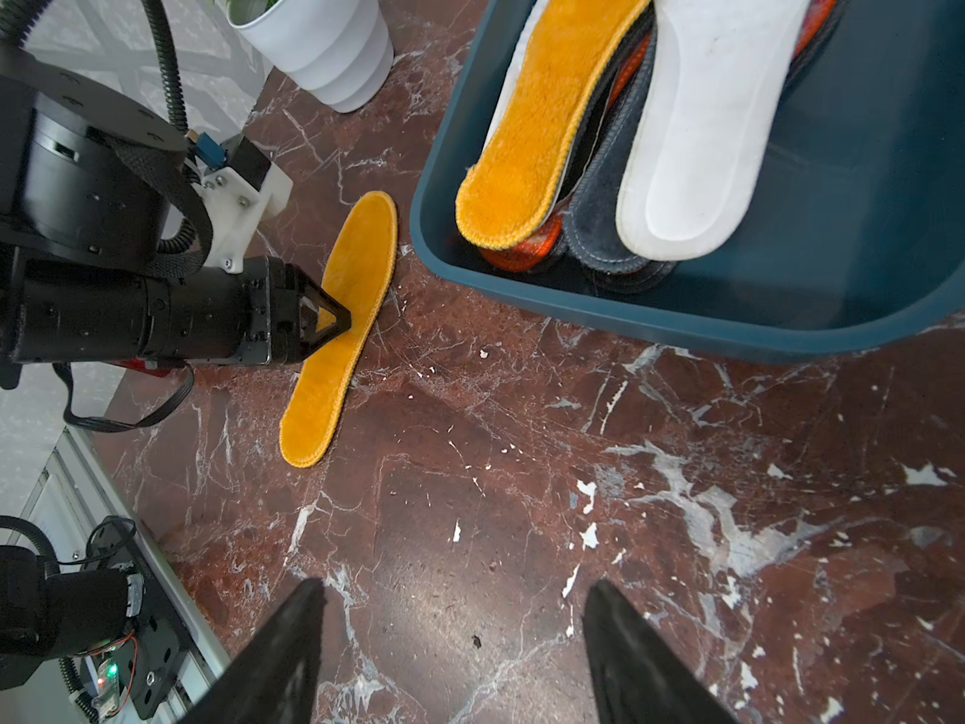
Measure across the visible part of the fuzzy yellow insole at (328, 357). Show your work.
True size: about 23.8 cm
Edge pixels: (291, 464), (386, 193)
Size in pixels = sqrt((386 - 291)^2 + (464 - 193)^2) = 287 px
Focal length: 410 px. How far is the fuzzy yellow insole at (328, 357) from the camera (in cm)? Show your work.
Distance = focal length * true size / size in pixels = 410 * 23.8 / 287 = 34.0 cm
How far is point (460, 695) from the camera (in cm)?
23.8
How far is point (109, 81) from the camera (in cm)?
50.4
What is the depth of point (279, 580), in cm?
32.2
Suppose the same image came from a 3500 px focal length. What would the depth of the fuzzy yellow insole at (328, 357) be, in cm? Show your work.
Distance = focal length * true size / size in pixels = 3500 * 23.8 / 287 = 290.2 cm
